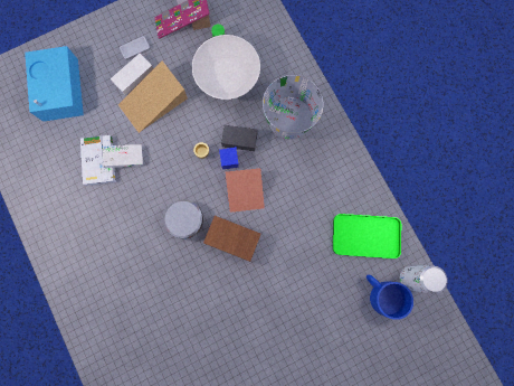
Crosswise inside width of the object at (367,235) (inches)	3 inches
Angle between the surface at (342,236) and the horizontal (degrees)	0°
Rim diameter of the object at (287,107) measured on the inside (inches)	5 inches
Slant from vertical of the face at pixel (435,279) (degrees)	90°
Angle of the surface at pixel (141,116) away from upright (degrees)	68°
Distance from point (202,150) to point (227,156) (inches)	3 inches
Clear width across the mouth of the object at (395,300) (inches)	3 inches
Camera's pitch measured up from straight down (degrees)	9°
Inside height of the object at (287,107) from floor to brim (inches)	4 inches
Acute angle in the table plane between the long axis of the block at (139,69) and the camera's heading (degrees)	42°
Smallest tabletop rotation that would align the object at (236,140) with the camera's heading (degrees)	86°
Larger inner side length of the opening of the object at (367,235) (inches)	6 inches
